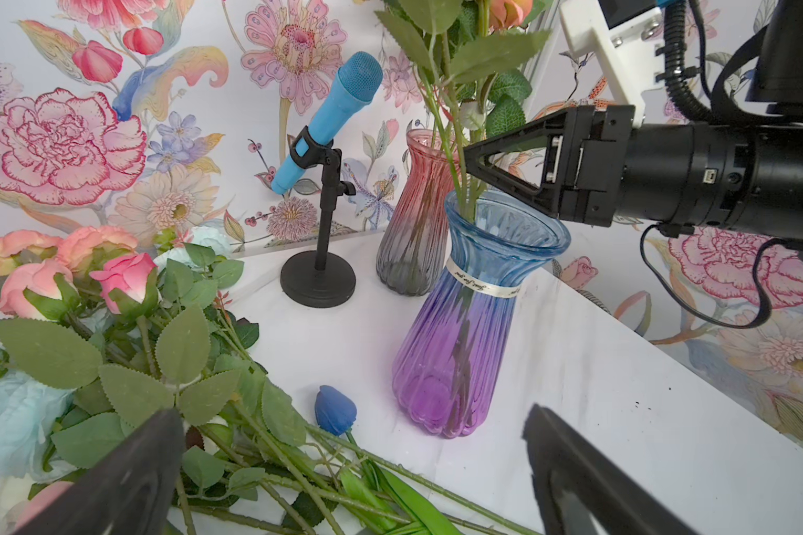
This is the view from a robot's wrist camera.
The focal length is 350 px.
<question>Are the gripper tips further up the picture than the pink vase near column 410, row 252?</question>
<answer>No.</answer>
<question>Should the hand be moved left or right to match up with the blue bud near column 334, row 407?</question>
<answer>Looks like left.</answer>
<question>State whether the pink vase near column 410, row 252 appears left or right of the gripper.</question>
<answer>Right, judging by the image.</answer>
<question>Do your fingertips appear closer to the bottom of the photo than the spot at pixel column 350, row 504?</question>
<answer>No.</answer>
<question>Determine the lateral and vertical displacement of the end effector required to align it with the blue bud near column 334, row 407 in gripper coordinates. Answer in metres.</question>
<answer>In the end effector's frame, pointing the fingers straight at the blue bud near column 334, row 407 calls for a shift of 0.020 m left and 0.198 m down.</answer>
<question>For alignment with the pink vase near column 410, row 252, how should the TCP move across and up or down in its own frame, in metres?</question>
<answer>It's 0.080 m right and 0.169 m down in the gripper's frame.</answer>
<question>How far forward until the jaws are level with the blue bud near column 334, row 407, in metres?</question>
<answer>Around 0.161 m forward.</answer>
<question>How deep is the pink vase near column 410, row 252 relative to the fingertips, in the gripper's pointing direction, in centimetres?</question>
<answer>38.0 cm from the fingertips.</answer>
